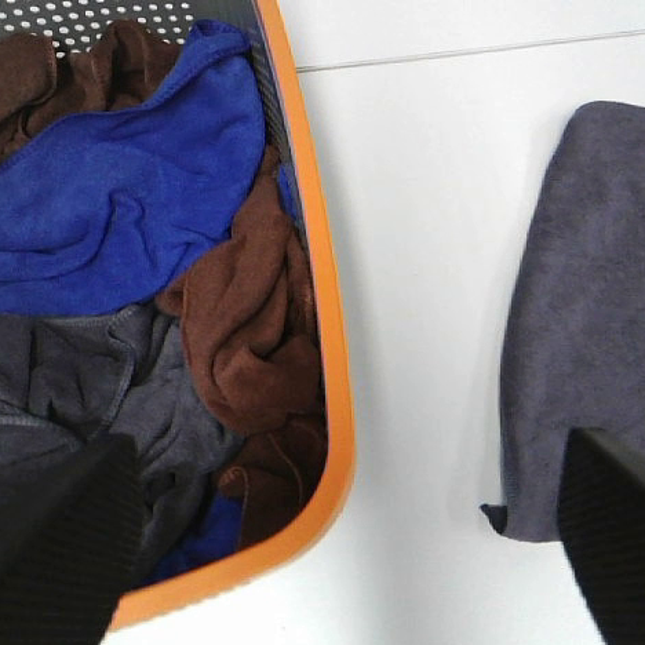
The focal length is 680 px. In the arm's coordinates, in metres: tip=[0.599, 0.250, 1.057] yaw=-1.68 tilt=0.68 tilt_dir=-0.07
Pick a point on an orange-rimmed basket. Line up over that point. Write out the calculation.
Orange-rimmed basket: pixel (331, 346)
Spot straight below the gripper: (349, 504)
Offset right in the image ≈ -0.009 m
Offset up in the image ≈ 0.059 m
Image right, in the arm's axes = (cos(yaw), sin(yaw)) = (cos(-1.68), sin(-1.68)) = (-0.109, -0.994)
Image up, in the arm's axes = (-sin(yaw), cos(yaw)) = (0.994, -0.109)
Move = offset right × image right + offset up × image up = -0.009 × (-0.109, -0.994) + 0.059 × (0.994, -0.109) = (0.060, 0.003) m
Target = tip + move = (0.599, 0.250) + (0.060, 0.003) = (0.659, 0.253) m
Length of the move = √(0.060² + 0.003²) = 0.060 m
Lined up before moving (within 0.02 m)? 0.060 ≥ 0.02, so no
